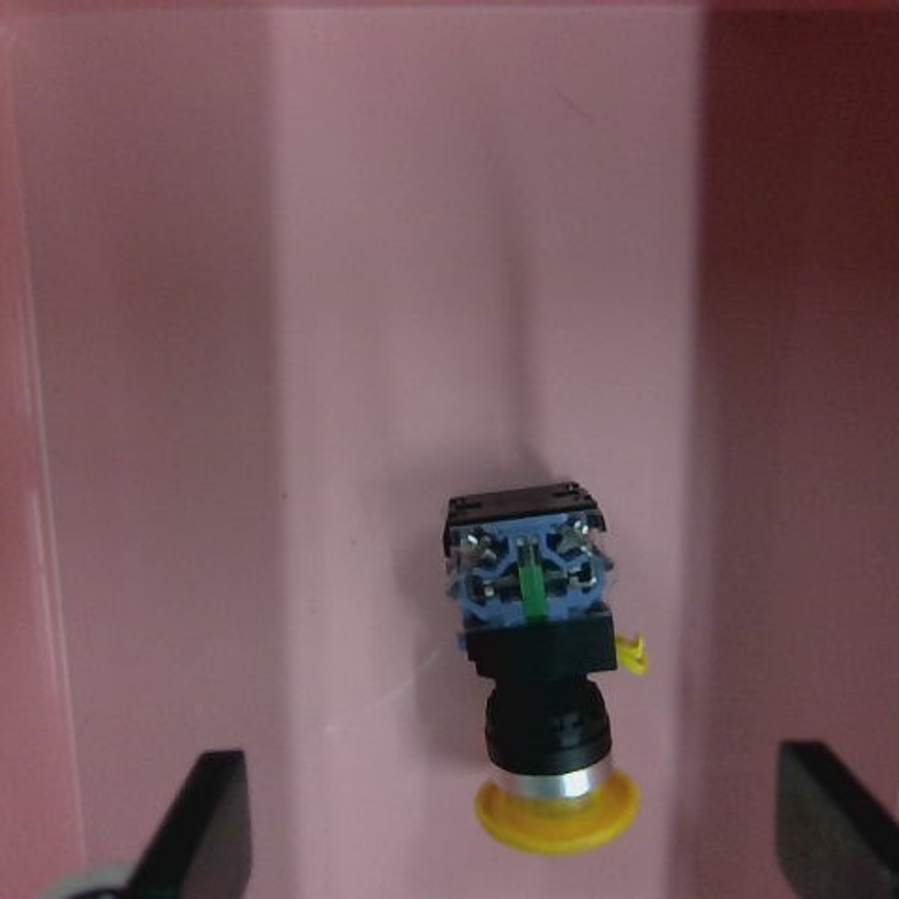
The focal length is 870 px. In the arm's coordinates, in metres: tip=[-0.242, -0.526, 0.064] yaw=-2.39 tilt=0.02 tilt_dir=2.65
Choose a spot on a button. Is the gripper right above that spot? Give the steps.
Button: at (530, 658)
Going straight down, the gripper lands at: (496, 694)
Error right in the image ≈ 0.007 m
Error up in the image ≈ 0.009 m
Image right, in the arm's axes = (cos(yaw), sin(yaw)) = (cos(-2.39), sin(-2.39)) = (-0.731, -0.683)
Image up, in the arm's axes = (-sin(yaw), cos(yaw)) = (0.683, -0.731)
Move = error right × image right + error up × image up = 0.007 × (-0.731, -0.683) + 0.009 × (0.683, -0.731) = (0.001, -0.011) m
Goal = tip + move = (-0.242, -0.526) + (0.001, -0.011) = (-0.241, -0.537) m
Distance to move = √(0.001² + (-0.011)²) = 0.011 m
Lined up (within 0.02 m)? 0.011 < 0.02, so yes
